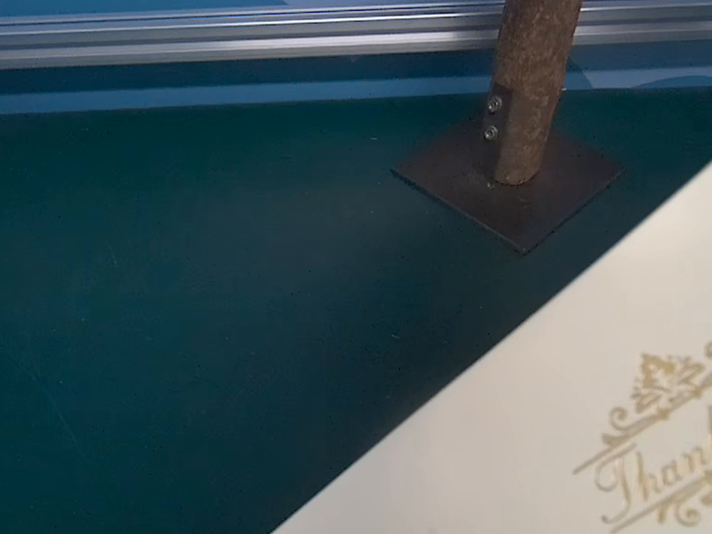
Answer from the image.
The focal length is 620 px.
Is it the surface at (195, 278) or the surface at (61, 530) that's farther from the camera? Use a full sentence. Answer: For the surface at (195, 278) versus the surface at (61, 530), the deeper object is the surface at (195, 278).
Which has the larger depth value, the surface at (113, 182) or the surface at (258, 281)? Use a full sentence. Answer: Between the surface at (113, 182) and the surface at (258, 281), the one lying at greater depth is the surface at (113, 182).
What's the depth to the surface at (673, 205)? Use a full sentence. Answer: Relative to the camera, the surface at (673, 205) sits at a depth of 8 centimeters.
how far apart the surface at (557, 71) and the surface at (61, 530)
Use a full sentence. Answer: The vector from the surface at (557, 71) to the surface at (61, 530) has a length of 42 centimeters.
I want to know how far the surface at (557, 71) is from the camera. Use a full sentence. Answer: The z-distance from the camera to the surface at (557, 71) is 45 centimeters.
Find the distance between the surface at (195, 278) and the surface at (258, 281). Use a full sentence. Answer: The straight-line distance between the surface at (195, 278) and the surface at (258, 281) is 5 centimeters.
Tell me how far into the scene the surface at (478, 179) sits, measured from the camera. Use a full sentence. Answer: Looking through the camera, the surface at (478, 179) is about 51 centimeters away.
